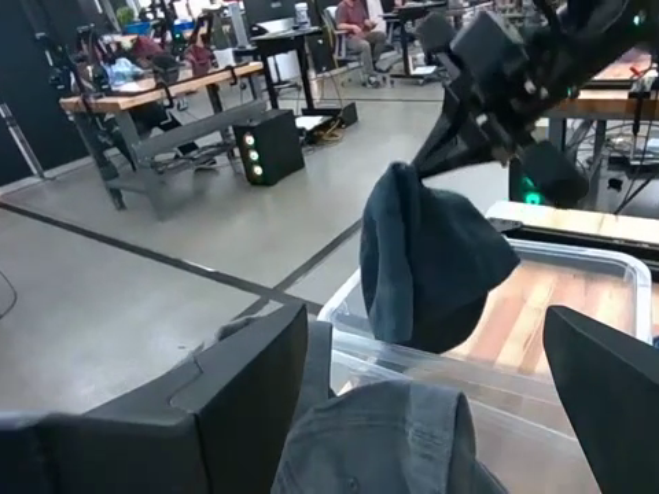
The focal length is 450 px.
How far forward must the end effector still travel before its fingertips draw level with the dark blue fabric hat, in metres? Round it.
Around 0.25 metres to go.
